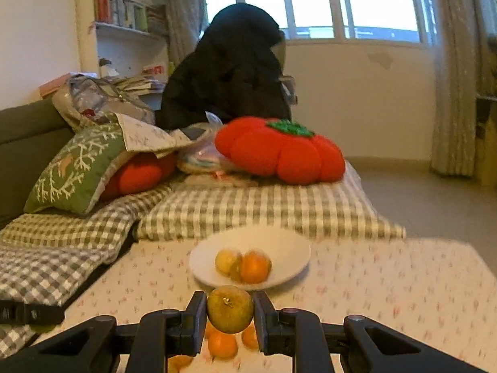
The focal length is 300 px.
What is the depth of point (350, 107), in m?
2.18
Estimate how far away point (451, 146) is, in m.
1.79
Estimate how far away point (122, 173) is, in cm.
81.9
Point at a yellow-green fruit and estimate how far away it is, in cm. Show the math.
Location: (230, 308)
Opposite edges: (230, 286), (230, 334)
Span in the image = 334 - 286 = 48 px
Actual span ≈ 2.1 cm
Depth = focal length × actual span / span in the image = 300 × 2.1 / 48 = 13.1 cm
